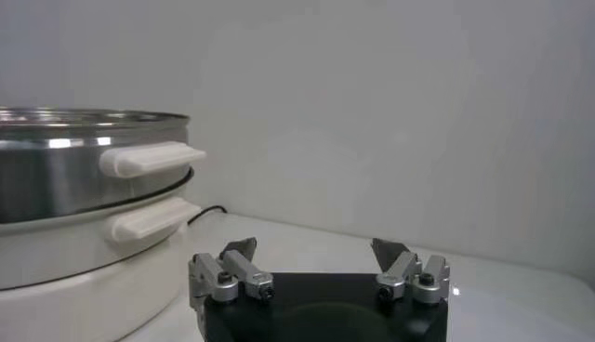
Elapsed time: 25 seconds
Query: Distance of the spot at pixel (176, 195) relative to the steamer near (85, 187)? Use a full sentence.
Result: The direct distance between the steamer near (85, 187) and the spot at pixel (176, 195) works out to 96 mm.
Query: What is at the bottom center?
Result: It is a black robotic gripper with two metal-jointed fingers.
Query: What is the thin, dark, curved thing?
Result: A black cord
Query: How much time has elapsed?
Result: 25 seconds
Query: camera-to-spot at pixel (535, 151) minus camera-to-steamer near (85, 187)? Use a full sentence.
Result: The front-to-back separation from the steamer near (85, 187) back to the spot at pixel (535, 151) is 227 mm.
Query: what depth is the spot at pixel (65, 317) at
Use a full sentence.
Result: Looking through the camera, the spot at pixel (65, 317) is about 260 mm away.
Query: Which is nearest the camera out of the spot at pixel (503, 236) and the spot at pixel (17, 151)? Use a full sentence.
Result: Comparing the spot at pixel (503, 236) with the spot at pixel (17, 151), the nearer to the camera is the spot at pixel (17, 151).
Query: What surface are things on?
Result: They are on a smooth white surface in front of a plain pale wall.
